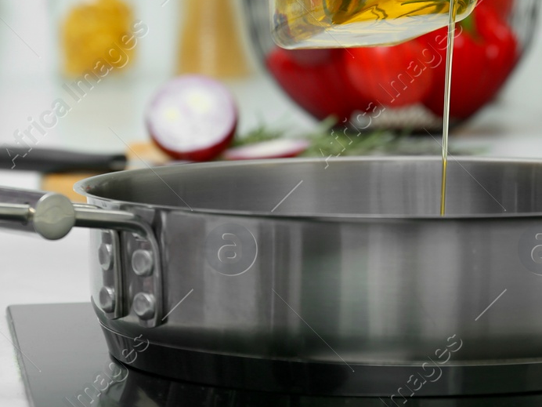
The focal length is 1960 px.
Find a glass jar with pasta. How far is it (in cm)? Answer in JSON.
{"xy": [95, 13], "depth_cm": 201.5}
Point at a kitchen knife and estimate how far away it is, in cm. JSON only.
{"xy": [36, 159], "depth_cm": 122.8}
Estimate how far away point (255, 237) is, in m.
0.820
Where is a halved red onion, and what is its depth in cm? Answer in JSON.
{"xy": [193, 118], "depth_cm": 135.0}
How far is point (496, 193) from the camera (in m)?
0.980
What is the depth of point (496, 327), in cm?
82.2
